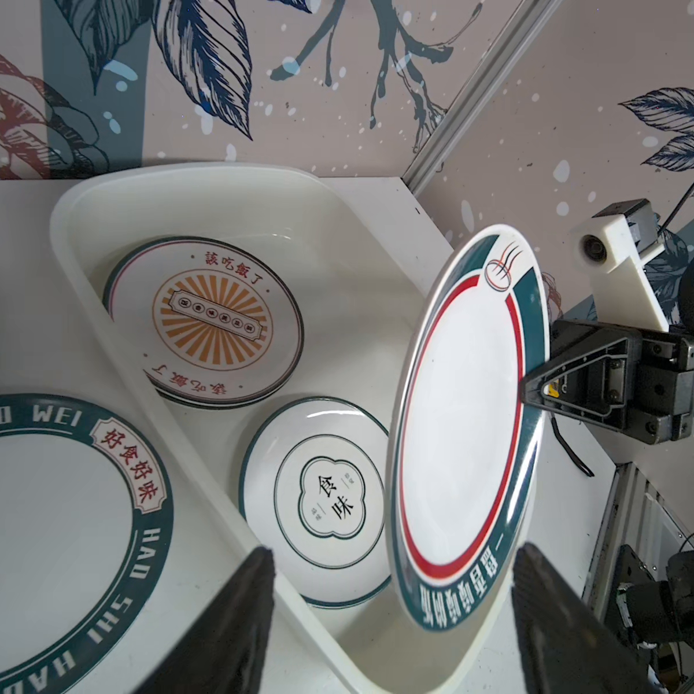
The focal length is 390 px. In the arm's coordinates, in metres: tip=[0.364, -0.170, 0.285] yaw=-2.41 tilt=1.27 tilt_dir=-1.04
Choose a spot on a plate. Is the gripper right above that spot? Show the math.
Plate: pixel (465, 432)
Spot straight below the gripper: (176, 663)
Gap right in the picture ~ 0.078 m
Gap up in the picture ~ 0.081 m
Picture right, in the arm's axes = (cos(yaw), sin(yaw)) = (cos(-2.41), sin(-2.41)) = (-0.744, -0.668)
Picture up, in the arm's axes = (-sin(yaw), cos(yaw)) = (0.668, -0.744)
Move = gap right * picture right + gap up * picture up = 0.078 * (-0.744, -0.668) + 0.081 * (0.668, -0.744) = (-0.004, -0.112) m
Goal = tip + move = (0.364, -0.170) + (-0.004, -0.112) = (0.360, -0.282) m
Length of the move = sqrt((-0.004)**2 + (-0.112)**2) = 0.112 m
Lined up (within 0.02 m)? 0.112 >= 0.02, so no
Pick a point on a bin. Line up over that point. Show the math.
Bin: pixel (92, 198)
Spot straight below the gripper: (176, 663)
Gap right in the picture ~ -0.172 m
Gap up in the picture ~ 0.261 m
Picture right, in the arm's axes = (cos(yaw), sin(yaw)) = (cos(-2.41), sin(-2.41)) = (-0.744, -0.668)
Picture up, in the arm's axes = (-sin(yaw), cos(yaw)) = (0.668, -0.744)
Move = gap right * picture right + gap up * picture up = -0.172 * (-0.744, -0.668) + 0.261 * (0.668, -0.744) = (0.302, -0.079) m
Goal = tip + move = (0.364, -0.170) + (0.302, -0.079) = (0.666, -0.249) m
Length of the move = sqrt(0.302**2 + (-0.079)**2) = 0.312 m
Lined up already (within 0.02 m)? 0.312 >= 0.02, so no
